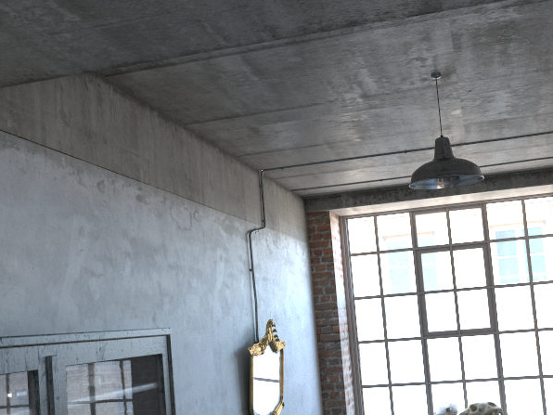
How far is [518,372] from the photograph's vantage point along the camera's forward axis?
10623 mm

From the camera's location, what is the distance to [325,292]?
34.7 feet

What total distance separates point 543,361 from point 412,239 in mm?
2297

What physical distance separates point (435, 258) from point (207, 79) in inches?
251

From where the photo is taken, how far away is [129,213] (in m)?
5.31

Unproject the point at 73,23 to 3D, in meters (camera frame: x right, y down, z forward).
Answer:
(-0.75, -0.67, 3.07)

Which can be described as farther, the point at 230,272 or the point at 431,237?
the point at 431,237

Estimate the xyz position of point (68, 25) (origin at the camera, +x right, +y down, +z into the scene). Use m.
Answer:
(-0.77, -0.67, 3.08)

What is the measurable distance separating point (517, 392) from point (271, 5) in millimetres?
8749

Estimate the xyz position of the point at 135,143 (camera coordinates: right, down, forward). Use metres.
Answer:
(-0.95, -0.43, 5.54)

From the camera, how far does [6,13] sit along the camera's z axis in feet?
9.58

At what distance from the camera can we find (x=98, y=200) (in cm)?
490

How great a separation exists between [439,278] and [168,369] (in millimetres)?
7435

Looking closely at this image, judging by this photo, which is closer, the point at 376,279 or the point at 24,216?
the point at 24,216

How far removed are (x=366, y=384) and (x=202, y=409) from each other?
208 inches

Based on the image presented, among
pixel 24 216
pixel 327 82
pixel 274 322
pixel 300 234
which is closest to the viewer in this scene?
pixel 24 216

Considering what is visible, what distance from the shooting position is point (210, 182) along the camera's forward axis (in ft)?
23.0

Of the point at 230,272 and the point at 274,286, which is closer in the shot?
the point at 230,272

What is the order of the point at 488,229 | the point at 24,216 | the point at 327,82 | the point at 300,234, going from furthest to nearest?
1. the point at 488,229
2. the point at 300,234
3. the point at 327,82
4. the point at 24,216

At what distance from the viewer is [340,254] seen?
11.2 m

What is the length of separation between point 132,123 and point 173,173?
0.73 metres

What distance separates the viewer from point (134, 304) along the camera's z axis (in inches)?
205

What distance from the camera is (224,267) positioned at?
280 inches
